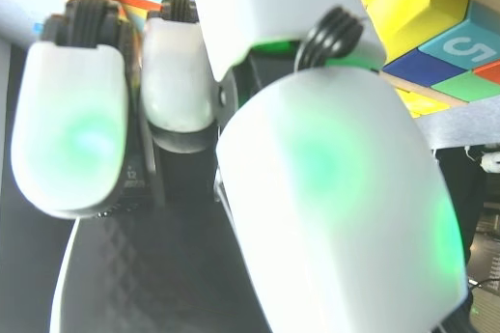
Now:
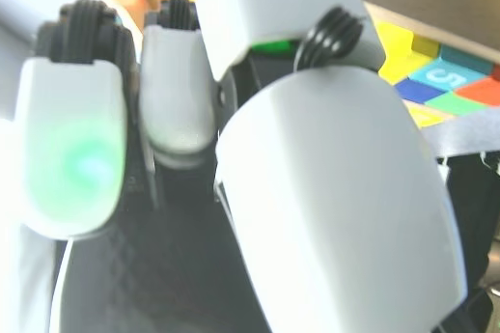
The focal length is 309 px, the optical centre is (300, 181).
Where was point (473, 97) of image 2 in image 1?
[495, 80]
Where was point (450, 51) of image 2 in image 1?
[481, 12]
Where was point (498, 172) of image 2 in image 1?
[481, 164]
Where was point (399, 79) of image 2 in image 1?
[406, 51]
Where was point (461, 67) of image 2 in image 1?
[493, 34]
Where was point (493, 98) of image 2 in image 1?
out of view
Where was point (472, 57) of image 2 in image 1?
out of view
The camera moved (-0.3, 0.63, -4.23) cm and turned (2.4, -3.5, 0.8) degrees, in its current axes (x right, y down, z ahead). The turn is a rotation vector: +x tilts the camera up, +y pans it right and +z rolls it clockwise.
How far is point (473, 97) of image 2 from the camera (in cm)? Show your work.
Same point in image 1: (495, 80)
Lens distortion: too large to triangulate
Depth ≈ 17.4 cm
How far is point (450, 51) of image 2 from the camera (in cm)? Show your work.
Same point in image 1: (481, 12)
Lens distortion: too large to triangulate
Depth ≈ 14.4 cm
